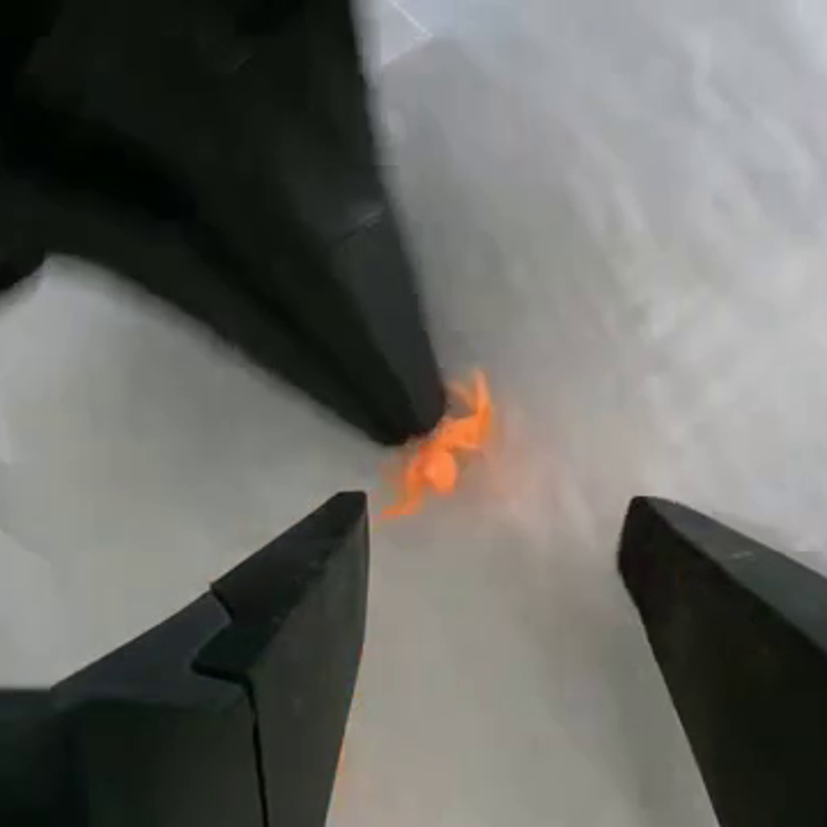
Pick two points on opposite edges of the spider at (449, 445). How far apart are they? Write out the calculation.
Physical size ≈ 2.8 cm
Edge pixels: (410, 512), (486, 382)
Size in pixels = sqrt((486 - 410)^2 + (512 - 382)^2) = 151 px
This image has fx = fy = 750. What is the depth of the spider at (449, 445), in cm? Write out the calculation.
Depth = focal length * physical size / size in pixels = 750 * 2.8 / 151 = 13.9 cm
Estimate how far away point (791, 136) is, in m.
0.112
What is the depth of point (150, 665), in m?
0.060
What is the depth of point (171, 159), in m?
0.103
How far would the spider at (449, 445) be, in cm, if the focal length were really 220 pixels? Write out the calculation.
Depth = focal length * physical size / size in pixels = 220 * 2.8 / 151 = 4.1 cm
